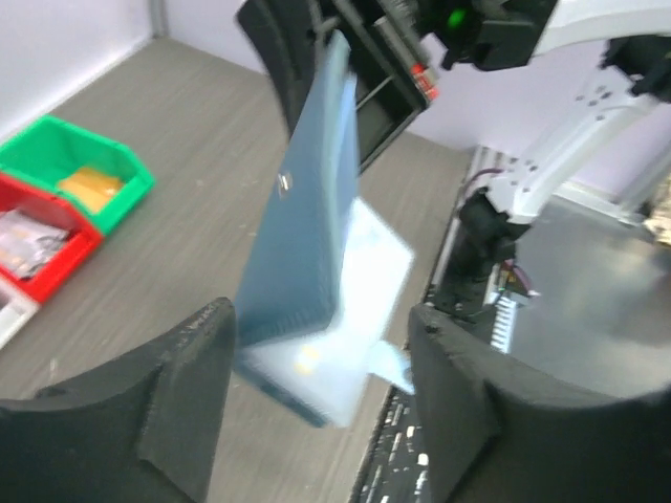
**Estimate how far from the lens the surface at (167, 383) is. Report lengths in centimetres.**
approx. 8.3 cm

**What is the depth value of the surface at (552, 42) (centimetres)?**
approx. 34.5 cm

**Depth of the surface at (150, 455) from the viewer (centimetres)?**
approx. 7.4 cm

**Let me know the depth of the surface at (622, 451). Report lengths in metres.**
approx. 0.045 m

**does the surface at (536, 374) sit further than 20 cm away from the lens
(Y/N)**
N

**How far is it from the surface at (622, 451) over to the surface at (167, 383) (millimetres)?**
approx. 71 mm

